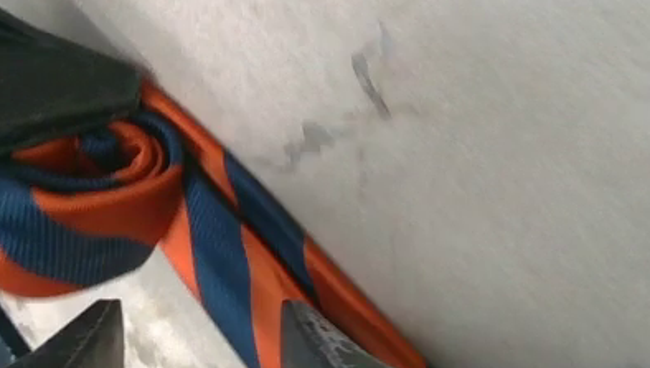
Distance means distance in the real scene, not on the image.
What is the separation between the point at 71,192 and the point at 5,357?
0.241m

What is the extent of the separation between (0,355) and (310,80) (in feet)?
0.954

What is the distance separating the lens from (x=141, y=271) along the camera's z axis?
218 mm

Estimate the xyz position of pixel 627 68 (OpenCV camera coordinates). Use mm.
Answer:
(39, -15, 101)

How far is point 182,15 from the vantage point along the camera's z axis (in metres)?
0.153

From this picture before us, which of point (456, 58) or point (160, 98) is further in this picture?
point (160, 98)

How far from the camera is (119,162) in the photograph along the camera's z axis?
16.5cm

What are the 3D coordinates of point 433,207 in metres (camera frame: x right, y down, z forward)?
(0.018, 0.004, 0.132)

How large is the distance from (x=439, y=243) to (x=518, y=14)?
0.150 feet

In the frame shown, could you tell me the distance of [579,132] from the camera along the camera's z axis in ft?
0.357

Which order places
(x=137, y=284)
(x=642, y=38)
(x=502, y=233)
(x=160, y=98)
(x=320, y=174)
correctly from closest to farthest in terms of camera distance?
(x=642, y=38) → (x=502, y=233) → (x=320, y=174) → (x=160, y=98) → (x=137, y=284)

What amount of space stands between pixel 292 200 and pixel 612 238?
0.213 ft

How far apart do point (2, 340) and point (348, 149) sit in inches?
10.90

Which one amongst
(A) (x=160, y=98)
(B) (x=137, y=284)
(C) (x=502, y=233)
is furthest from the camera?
(B) (x=137, y=284)

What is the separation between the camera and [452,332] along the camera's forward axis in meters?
0.143

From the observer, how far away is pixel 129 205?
0.155m

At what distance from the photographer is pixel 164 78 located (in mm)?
167

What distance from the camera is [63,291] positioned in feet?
0.528

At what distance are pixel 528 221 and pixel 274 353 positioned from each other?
69 millimetres

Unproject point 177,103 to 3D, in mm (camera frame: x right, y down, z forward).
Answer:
(-36, -19, 168)

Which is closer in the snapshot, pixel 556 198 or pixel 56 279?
pixel 556 198

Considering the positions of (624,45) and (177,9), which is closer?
(624,45)

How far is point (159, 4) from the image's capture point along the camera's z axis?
157 millimetres
